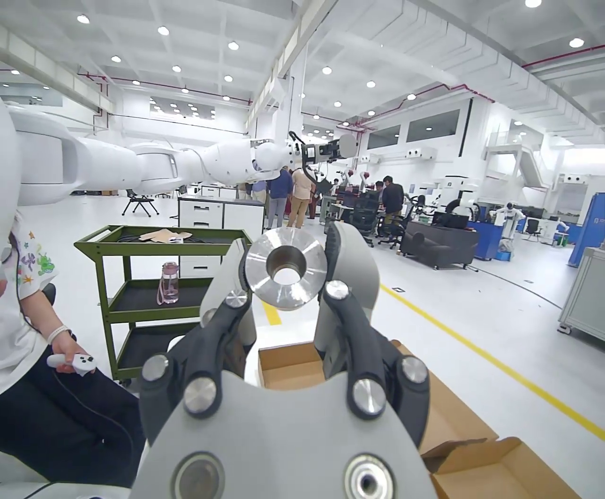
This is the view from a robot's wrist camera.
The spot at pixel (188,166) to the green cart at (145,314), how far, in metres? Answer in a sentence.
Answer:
Taking depth into account, the spot at pixel (188,166) and the green cart at (145,314) are 0.792 metres apart.
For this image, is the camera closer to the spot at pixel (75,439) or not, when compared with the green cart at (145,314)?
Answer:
yes
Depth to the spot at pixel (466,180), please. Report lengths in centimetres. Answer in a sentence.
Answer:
Looking through the camera, the spot at pixel (466,180) is about 366.8 centimetres away.
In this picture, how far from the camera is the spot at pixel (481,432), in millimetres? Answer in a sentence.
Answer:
In camera coordinates, the spot at pixel (481,432) has a depth of 437 millimetres.
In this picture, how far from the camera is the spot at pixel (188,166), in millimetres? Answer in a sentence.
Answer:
The spot at pixel (188,166) has a depth from the camera of 574 millimetres.
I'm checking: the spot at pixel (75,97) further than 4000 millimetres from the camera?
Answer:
yes
